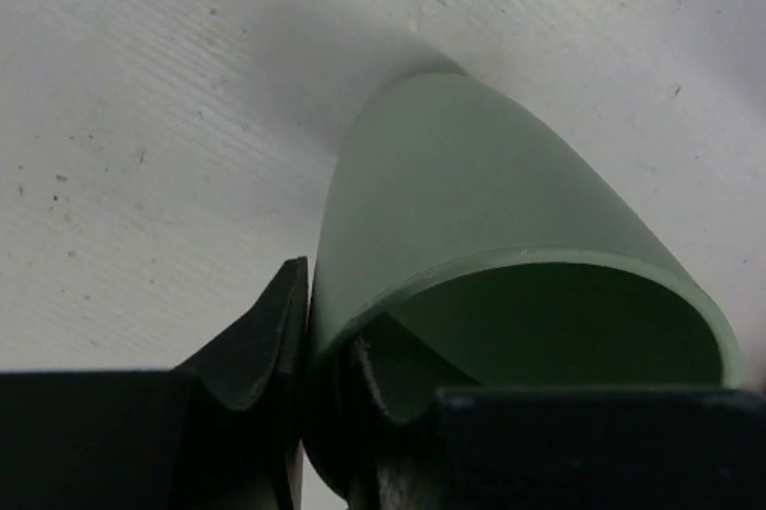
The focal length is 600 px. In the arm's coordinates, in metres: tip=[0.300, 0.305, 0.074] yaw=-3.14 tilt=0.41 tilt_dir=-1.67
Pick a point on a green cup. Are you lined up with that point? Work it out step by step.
Green cup: pixel (472, 233)
Spot straight below the gripper: (318, 239)
Error right in the image ~ 0.023 m
Error up in the image ~ 0.031 m
Image right, in the arm's axes = (cos(yaw), sin(yaw)) = (cos(-3.14), sin(-3.14)) = (-1.000, -0.002)
Image up, in the arm's axes = (-sin(yaw), cos(yaw)) = (0.002, -1.000)
Move = error right * image right + error up * image up = 0.023 * (-1.000, -0.002) + 0.031 * (0.002, -1.000) = (-0.023, -0.031) m
Goal = tip + move = (0.300, 0.305) + (-0.023, -0.031) = (0.277, 0.274) m
Distance to move = sqrt((-0.023)**2 + (-0.031)**2) = 0.039 m
Lined up (within 0.02 m)? 0.039 >= 0.02, so no
